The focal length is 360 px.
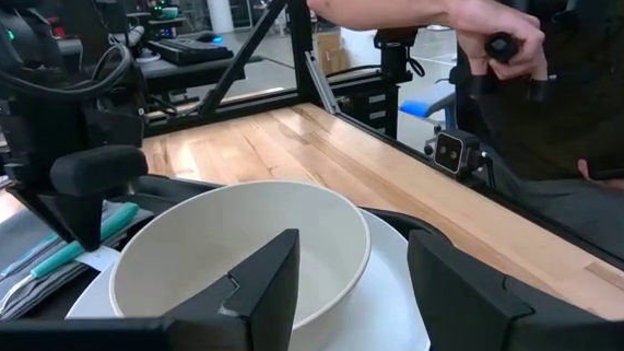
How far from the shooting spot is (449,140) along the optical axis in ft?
1.392

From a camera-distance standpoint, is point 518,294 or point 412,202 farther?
point 412,202

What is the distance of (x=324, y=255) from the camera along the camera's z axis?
309mm

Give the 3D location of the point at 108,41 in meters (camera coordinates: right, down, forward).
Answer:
(-0.331, -0.219, 0.586)

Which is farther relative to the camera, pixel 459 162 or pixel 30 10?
pixel 459 162

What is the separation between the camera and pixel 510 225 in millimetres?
346

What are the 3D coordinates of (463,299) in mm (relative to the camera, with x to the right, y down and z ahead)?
(31, 25, 71)

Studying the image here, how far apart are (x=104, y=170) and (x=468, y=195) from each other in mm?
363

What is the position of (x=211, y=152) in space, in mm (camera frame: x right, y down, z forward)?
(-162, -37, 577)

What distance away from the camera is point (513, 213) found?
36.4 centimetres

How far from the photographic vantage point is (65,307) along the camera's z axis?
0.303 meters

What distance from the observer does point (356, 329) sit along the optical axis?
0.253 m

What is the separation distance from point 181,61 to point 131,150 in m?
0.735

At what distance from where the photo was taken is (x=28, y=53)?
272mm

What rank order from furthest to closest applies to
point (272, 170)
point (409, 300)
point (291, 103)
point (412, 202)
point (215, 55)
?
point (215, 55) > point (291, 103) > point (272, 170) > point (412, 202) > point (409, 300)

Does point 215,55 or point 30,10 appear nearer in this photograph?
point 30,10

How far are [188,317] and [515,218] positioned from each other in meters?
0.377

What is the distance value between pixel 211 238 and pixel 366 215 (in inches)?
5.70

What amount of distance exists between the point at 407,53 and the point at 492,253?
637mm

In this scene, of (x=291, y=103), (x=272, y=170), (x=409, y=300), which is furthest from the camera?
(x=291, y=103)

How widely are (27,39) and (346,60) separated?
353.3 cm

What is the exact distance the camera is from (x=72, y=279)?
327 mm

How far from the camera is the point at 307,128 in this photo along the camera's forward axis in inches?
25.07
